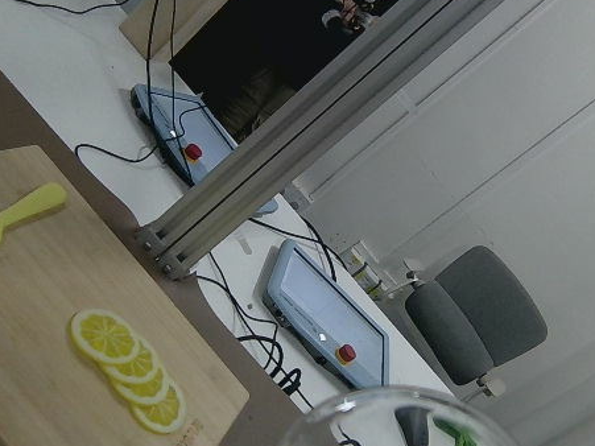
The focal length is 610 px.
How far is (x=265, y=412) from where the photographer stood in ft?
2.13

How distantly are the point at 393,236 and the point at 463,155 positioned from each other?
0.46 m

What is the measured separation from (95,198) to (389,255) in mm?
2081

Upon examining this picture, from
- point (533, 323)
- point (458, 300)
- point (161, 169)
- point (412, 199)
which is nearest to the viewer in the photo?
point (161, 169)

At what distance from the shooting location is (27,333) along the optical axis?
46.7cm

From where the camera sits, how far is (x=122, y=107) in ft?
3.50

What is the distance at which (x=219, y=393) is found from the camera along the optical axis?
22.97 inches

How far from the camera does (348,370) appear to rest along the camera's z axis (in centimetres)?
101.7

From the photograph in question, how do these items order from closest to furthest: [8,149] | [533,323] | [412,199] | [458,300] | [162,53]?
1. [8,149]
2. [162,53]
3. [533,323]
4. [458,300]
5. [412,199]

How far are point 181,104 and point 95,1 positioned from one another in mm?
304

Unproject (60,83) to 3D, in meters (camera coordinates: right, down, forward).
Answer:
(-0.366, -0.216, 0.965)

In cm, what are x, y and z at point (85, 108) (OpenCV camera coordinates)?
(-33.1, -17.9, 97.4)

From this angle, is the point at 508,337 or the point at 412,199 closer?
the point at 508,337

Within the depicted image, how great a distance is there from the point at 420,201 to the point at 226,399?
2.05 meters

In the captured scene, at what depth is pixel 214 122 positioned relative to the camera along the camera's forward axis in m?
1.25

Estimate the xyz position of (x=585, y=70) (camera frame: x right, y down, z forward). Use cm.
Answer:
(108.9, -57.8, 223.6)

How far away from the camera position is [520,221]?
8.062 ft

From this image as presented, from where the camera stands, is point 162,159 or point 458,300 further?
point 458,300

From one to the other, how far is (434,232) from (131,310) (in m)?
2.12

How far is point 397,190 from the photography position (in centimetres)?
254.4

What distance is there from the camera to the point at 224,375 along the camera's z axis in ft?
2.00

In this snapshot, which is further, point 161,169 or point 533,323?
point 533,323

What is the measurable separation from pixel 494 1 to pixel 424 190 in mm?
2027
